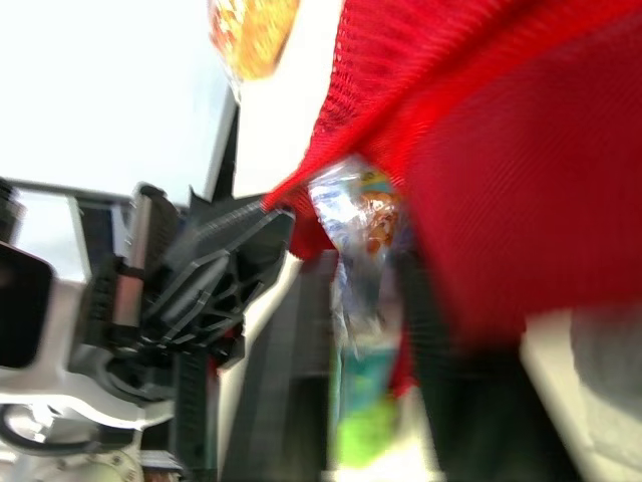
camera depth of pixel [185, 336] (inches)	5.1
deeper object, pixel [108, 304] vs pixel [381, 260]	pixel [108, 304]
depth of pixel [304, 280] (inches)	3.2
pixel [335, 146] vs pixel [69, 388] nearer camera	pixel [335, 146]
depth of pixel [235, 26] (inches)	16.2
line length pixel [381, 260] to pixel [304, 280] (inches)	0.8
